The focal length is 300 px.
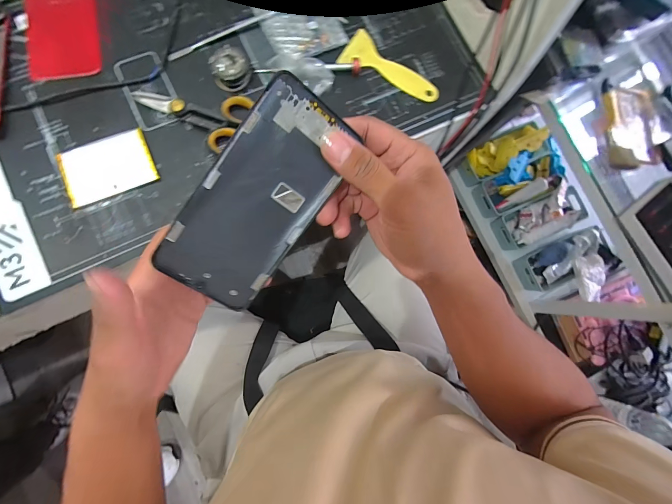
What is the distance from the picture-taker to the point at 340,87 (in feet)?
1.18

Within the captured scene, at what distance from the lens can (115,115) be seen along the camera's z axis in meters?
0.33

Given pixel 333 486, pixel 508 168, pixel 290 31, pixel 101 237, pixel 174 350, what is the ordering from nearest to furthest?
pixel 333 486 < pixel 174 350 < pixel 101 237 < pixel 290 31 < pixel 508 168

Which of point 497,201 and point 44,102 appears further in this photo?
point 497,201

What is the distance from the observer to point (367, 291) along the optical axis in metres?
0.53

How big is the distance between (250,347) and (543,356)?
39.3cm

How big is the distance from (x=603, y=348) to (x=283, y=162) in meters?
0.97

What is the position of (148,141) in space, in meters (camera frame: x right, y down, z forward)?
(-0.202, -0.120, 0.326)

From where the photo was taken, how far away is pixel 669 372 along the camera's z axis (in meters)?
0.85

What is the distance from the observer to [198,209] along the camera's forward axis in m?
0.20

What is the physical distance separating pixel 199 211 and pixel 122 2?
1.121 ft

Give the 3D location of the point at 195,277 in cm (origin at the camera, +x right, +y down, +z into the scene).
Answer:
(-9.7, 1.8, 21.0)

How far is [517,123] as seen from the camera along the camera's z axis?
849mm

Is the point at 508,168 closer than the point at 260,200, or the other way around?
the point at 260,200

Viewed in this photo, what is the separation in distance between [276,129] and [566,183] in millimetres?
879

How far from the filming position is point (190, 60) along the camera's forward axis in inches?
13.64

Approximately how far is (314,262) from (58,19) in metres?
0.86

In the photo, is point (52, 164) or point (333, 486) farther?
point (52, 164)

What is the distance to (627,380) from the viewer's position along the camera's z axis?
2.637ft

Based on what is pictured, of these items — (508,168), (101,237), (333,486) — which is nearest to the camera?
(333,486)

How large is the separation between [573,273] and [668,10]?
553 millimetres

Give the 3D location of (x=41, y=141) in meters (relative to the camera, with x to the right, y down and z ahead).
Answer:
(-0.311, -0.118, 0.320)

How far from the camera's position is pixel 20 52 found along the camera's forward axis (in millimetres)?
330
